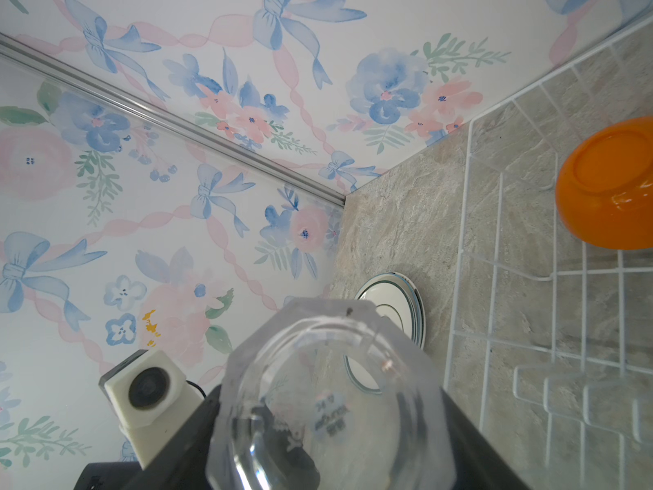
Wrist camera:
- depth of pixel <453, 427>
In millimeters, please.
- 66 mm
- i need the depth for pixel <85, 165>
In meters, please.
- 0.61 m
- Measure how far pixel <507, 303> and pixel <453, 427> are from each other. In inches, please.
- 14 in
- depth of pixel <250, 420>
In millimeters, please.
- 75 mm
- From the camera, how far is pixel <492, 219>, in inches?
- 16 in
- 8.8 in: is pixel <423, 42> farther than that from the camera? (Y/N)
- Y
